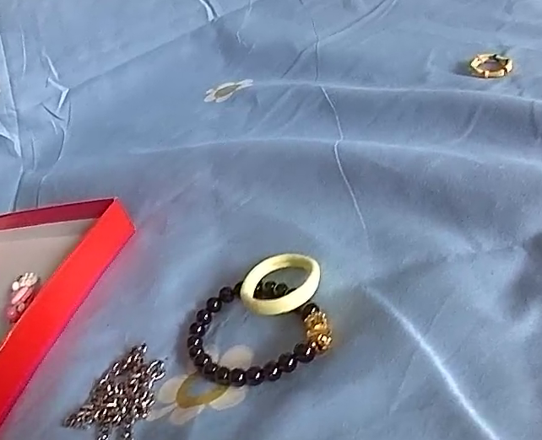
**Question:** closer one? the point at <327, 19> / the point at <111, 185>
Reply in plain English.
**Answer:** Going with the point at <111, 185>.

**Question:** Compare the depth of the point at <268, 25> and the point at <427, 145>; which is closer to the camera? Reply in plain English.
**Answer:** That's the point at <427, 145>.

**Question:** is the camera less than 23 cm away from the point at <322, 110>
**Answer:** no

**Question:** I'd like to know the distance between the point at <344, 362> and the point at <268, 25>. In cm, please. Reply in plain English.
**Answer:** 38.3 cm

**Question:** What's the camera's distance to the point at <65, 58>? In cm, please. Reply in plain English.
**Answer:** Approximately 55.1 cm.

